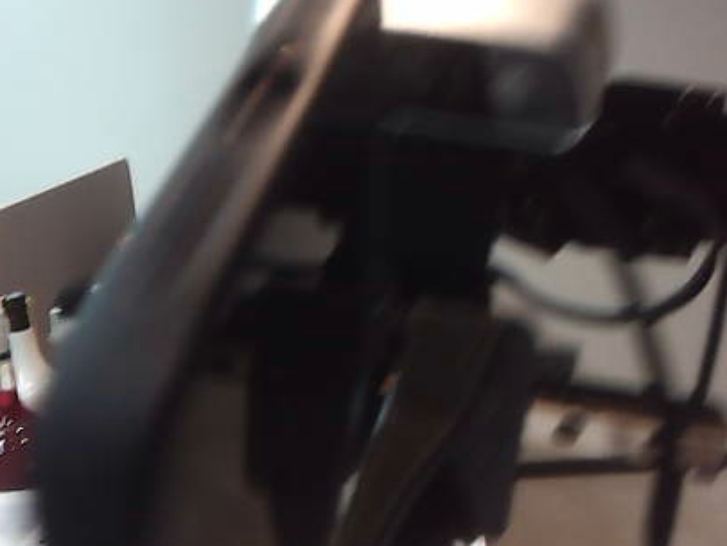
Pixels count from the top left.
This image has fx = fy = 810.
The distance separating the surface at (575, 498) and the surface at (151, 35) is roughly 179 centimetres.
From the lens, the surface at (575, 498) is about 248 centimetres away.
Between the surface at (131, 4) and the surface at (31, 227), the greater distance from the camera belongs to the surface at (131, 4).
